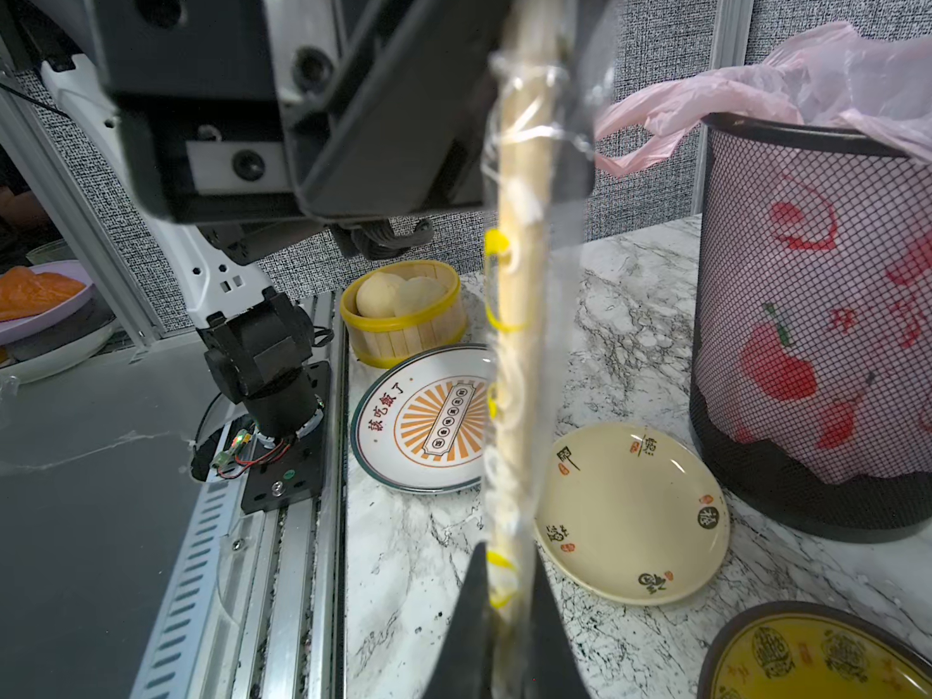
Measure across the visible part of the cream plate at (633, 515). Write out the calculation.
True span ≈ 14.5 cm
Edges: (615, 600), (655, 430)
Span in the image = √((655 − 615)² + (600 − 430)²) = 175 px
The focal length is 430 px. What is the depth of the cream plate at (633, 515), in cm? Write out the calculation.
Distance from the camera = focal length × true span / span in the image = 430 × 14.5 / 175 = 35.6 cm
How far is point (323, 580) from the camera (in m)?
0.338
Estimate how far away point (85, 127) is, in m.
0.310
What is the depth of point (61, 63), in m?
0.290
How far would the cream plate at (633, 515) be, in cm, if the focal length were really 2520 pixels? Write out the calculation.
Distance from the camera = focal length × true span / span in the image = 2520 × 14.5 / 175 = 208.8 cm
